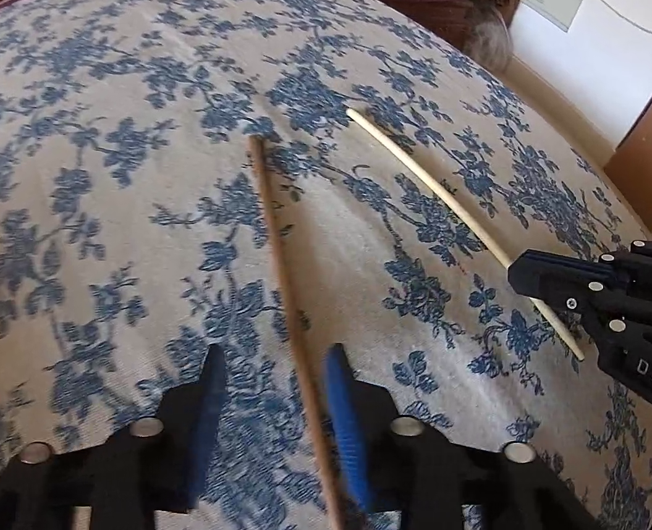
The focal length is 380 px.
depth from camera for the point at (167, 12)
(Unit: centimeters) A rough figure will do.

28 centimeters

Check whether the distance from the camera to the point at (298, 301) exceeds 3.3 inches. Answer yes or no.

yes

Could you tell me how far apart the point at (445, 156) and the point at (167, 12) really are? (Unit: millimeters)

281 millimeters

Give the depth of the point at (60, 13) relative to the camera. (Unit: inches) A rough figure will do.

11 inches

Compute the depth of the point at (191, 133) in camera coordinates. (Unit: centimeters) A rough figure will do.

19 centimeters

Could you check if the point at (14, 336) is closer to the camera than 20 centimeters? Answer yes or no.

yes

